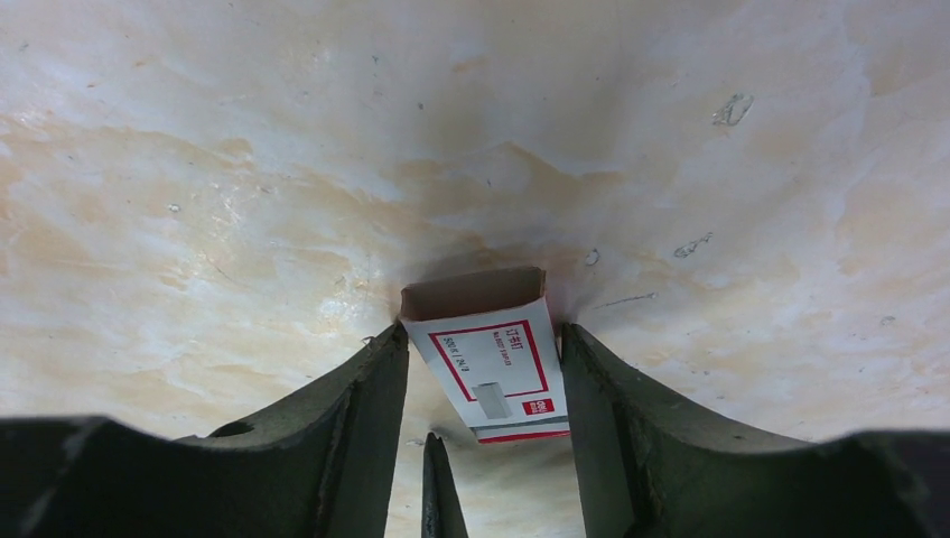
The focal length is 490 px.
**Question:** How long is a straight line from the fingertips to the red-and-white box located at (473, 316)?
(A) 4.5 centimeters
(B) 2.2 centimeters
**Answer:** (B) 2.2 centimeters

